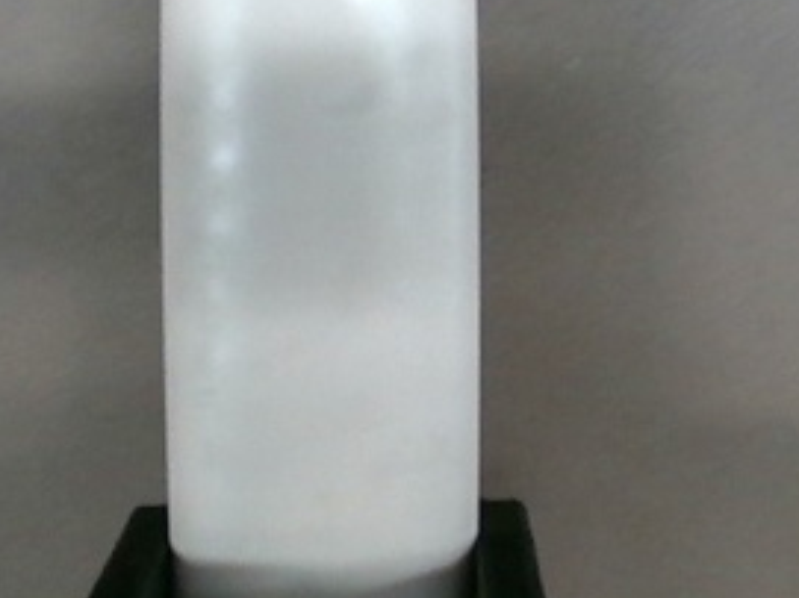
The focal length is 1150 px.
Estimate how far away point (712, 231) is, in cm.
18.4
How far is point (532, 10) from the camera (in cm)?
18.2
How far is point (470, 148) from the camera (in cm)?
14.3
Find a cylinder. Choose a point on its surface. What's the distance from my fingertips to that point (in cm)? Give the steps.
Where the fingertips would meet: at (327, 561), depth ≈ 16.4 cm
Cylinder: at (319, 83), depth ≈ 13.3 cm
Forward = object depth − fingertip depth = 13.3 − 16.4 = -3.1 cm
Right of the fingertips ≈ 0.1 cm
Down from the fingertips ≈ -6.7 cm
Total distance = √(forward² + right² + down²) = √((-3.1)² + 0.1² + (-6.7)²) = 7.4 cm
